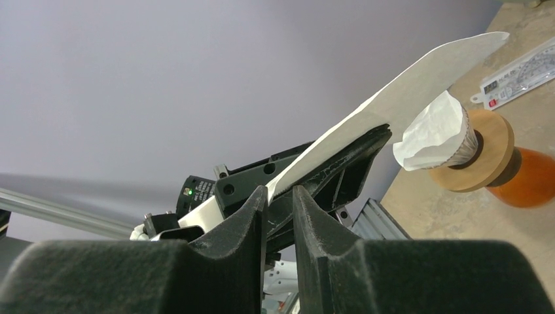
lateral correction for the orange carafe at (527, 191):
right
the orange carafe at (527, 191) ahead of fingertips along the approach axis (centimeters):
13.2
